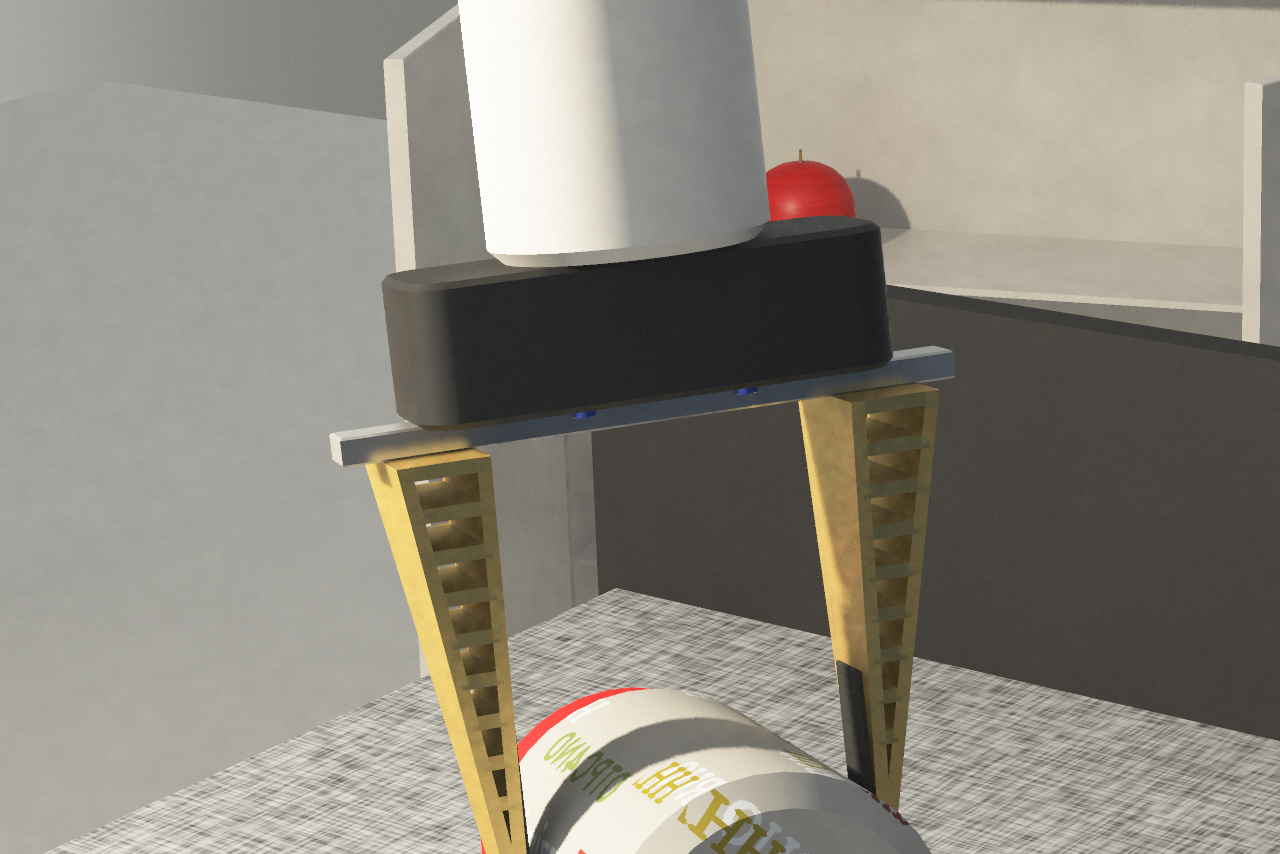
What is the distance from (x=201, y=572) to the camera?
450.8 centimetres

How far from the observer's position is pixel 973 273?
2837mm

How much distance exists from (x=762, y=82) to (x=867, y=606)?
2246 millimetres

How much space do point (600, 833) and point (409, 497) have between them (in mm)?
77

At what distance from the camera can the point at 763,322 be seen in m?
0.743

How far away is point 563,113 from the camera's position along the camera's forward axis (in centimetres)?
72.3

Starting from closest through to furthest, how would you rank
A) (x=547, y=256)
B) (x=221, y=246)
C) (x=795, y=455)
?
(x=547, y=256)
(x=795, y=455)
(x=221, y=246)

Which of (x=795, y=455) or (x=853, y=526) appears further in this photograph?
(x=795, y=455)

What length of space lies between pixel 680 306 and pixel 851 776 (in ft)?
0.376

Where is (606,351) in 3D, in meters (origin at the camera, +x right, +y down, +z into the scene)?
(-0.007, -0.015, 0.735)

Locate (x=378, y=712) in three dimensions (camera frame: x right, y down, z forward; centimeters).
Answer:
(-12.5, 13.6, 176.2)

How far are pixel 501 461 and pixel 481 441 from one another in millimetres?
2017

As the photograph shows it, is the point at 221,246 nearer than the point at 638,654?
No

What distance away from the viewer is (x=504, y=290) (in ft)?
2.388

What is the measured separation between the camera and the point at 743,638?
1839 mm

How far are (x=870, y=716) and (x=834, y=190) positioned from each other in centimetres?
210.7

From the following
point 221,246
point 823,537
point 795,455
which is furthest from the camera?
point 221,246

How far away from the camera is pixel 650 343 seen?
0.737m

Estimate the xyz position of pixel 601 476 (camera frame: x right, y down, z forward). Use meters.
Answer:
(-0.020, 0.025, 1.903)

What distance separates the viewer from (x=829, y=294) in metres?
0.746

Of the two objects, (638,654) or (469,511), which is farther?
(638,654)

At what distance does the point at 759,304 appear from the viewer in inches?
29.23

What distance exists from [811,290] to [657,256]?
1.41 inches
